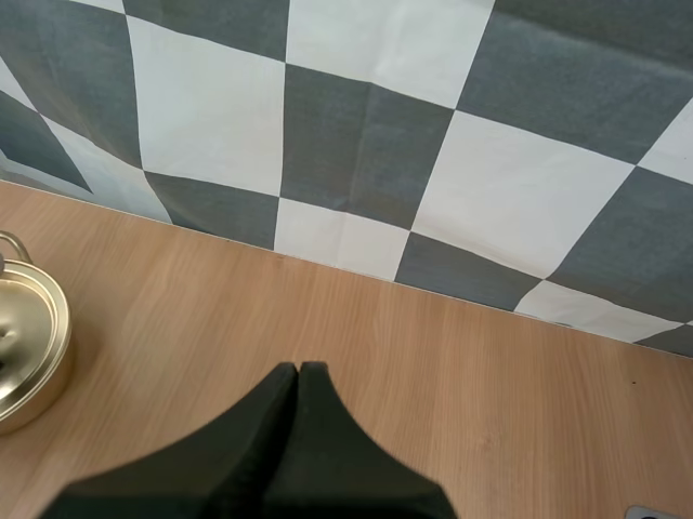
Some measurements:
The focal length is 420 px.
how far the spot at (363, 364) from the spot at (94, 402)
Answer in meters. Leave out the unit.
0.275

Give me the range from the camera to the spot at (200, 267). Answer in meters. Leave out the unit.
0.510

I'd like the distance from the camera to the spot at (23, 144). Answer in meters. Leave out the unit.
0.594

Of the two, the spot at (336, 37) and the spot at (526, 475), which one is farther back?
spot at (526, 475)

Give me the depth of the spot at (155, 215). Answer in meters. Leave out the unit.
0.555

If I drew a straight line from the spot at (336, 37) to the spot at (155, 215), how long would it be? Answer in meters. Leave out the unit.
0.345

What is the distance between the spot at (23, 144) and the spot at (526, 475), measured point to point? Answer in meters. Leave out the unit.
0.775

